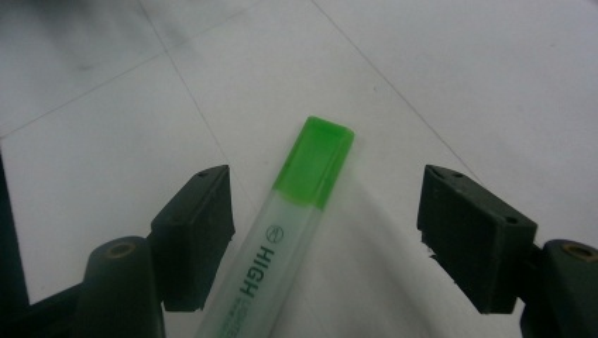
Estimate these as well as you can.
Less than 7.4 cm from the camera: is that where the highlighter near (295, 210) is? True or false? false
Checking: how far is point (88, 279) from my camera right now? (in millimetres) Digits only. 56
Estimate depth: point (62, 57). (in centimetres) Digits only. 18.8
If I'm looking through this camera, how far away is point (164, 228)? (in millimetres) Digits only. 65
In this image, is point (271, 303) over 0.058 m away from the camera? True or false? true
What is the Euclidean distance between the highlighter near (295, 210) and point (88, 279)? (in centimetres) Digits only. 7.9
